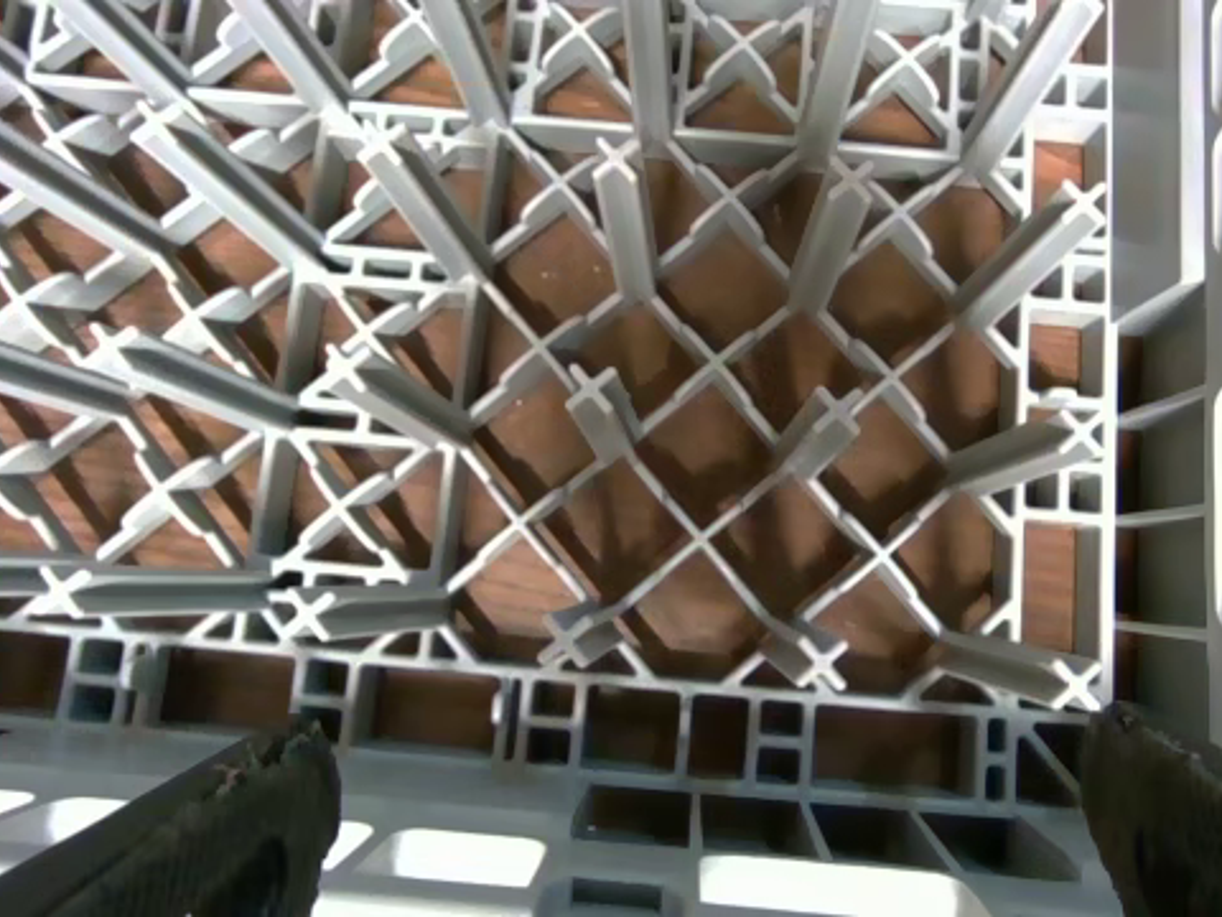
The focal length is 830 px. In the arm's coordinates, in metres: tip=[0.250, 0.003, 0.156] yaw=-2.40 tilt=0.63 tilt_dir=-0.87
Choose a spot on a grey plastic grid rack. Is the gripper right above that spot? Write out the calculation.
Grey plastic grid rack: at (42, 87)
Where the gripper would land: (681, 659)
Offset right in the picture ≈ -0.216 m
Offset up in the picture ≈ 0.184 m
Picture right, in the arm's axes = (cos(yaw), sin(yaw)) = (cos(-2.40), sin(-2.40)) = (-0.737, -0.675)
Picture up, in the arm's axes = (-sin(yaw), cos(yaw)) = (0.675, -0.737)
Move = offset right × picture right + offset up × picture up = -0.216 × (-0.737, -0.675) + 0.184 × (0.675, -0.737) = (0.283, 0.010) m
New position = tip + move = (0.250, 0.003) + (0.283, 0.010) = (0.533, 0.013) m
Length of the move = √(0.283² + 0.010²) = 0.283 m
Lined up (within 0.02 m)? 0.283 ≥ 0.02, so no
